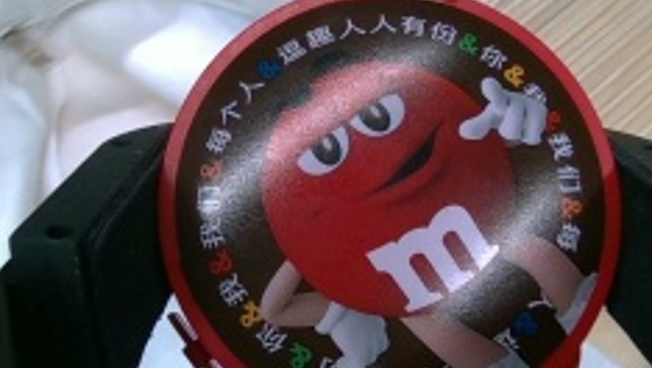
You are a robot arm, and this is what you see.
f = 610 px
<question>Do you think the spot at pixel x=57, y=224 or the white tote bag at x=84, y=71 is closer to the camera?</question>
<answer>The spot at pixel x=57, y=224 is closer.</answer>
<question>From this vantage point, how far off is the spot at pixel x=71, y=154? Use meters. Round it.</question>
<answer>0.28 m from the camera.</answer>
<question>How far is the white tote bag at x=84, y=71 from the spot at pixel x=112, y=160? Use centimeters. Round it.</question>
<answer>The distance is about 24 cm.</answer>
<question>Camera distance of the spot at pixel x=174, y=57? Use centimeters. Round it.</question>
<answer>It's roughly 27 cm from the lens.</answer>
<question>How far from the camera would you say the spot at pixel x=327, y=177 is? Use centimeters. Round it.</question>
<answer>The depth is 8 cm.</answer>
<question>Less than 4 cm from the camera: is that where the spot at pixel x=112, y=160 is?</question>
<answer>no</answer>
